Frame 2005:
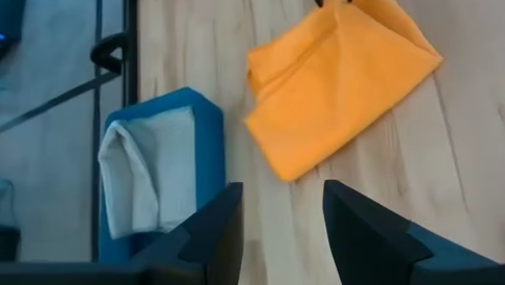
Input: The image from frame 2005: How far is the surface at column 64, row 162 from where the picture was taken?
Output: Close to 222.8 cm.
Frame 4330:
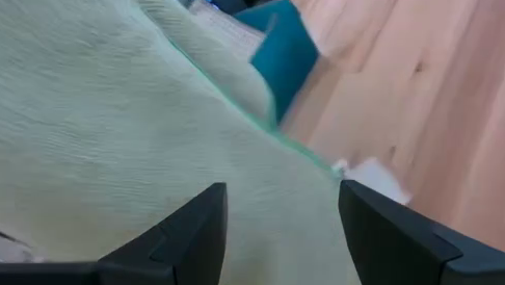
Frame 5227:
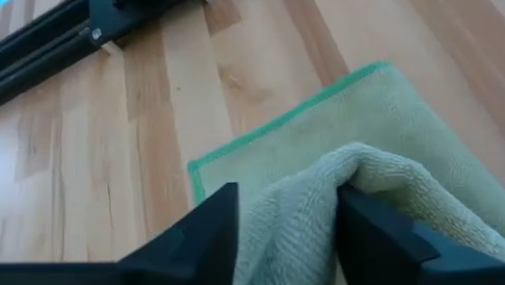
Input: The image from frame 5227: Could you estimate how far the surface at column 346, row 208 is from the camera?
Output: 8.9 cm from the camera.
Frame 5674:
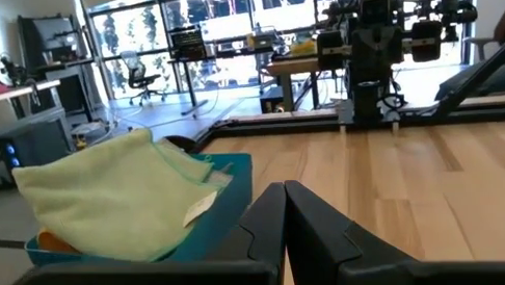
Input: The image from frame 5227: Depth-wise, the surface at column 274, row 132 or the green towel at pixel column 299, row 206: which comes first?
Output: It's the green towel at pixel column 299, row 206.
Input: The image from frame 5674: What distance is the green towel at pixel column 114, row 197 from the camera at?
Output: Approximately 40.5 cm.
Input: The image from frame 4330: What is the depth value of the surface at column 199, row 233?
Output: Its depth is about 7.2 cm.
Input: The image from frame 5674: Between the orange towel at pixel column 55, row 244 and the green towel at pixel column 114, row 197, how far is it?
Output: Roughly 7.7 cm in a straight line.
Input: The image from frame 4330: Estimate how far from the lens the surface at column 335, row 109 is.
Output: Maybe 29.1 cm.
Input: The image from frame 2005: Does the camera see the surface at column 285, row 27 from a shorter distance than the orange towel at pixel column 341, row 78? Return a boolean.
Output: False
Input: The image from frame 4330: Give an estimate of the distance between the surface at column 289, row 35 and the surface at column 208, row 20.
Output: It comes to 13.1 cm.
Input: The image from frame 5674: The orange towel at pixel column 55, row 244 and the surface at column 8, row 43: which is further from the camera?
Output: The surface at column 8, row 43 is farther.
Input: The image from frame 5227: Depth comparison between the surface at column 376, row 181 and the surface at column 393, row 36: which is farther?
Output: Farther: the surface at column 393, row 36
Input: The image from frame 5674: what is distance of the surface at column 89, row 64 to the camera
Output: 440.3 cm.
